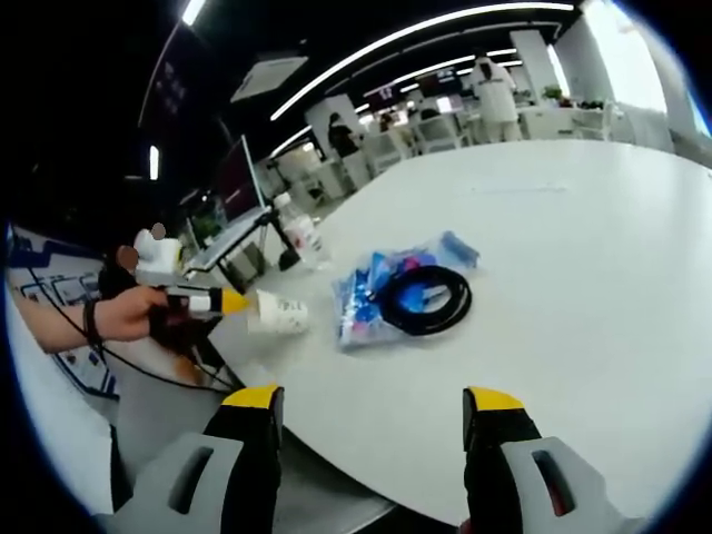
1. What is the distance between the camera and the spot at <468, 375>? Tell me briefly.
Looks like 19.2 centimeters.
2. What is the distance between the camera and the spot at <450, 383>? Tell me briefly.
Looks like 19.6 centimeters.
3. What is the distance between the camera and the spot at <563, 264>? Tell me briefly.
Looks like 22.6 centimeters.
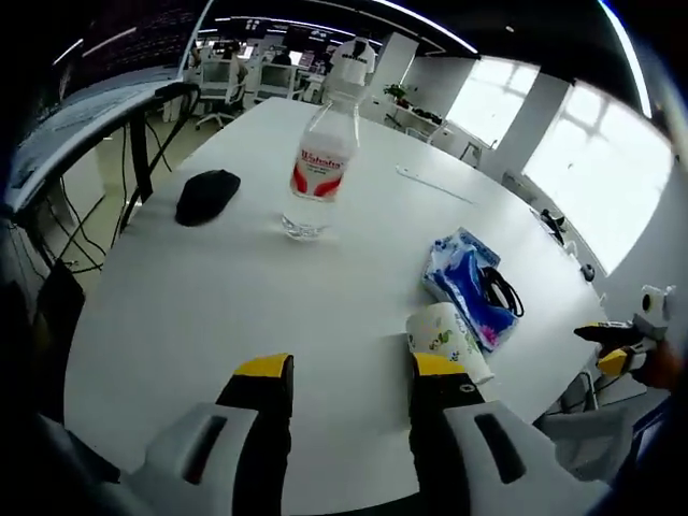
4. What is the distance between the camera and the spot at <334, 220>? Tell me briefly.
Looks like 29.9 centimeters.
5. What is the distance between the camera and the spot at <263, 338>? Tell me briefly.
Looks like 16.6 centimeters.
6. What is the distance between the camera and the spot at <235, 329>? Tell me briefly.
Looks like 16.1 centimeters.
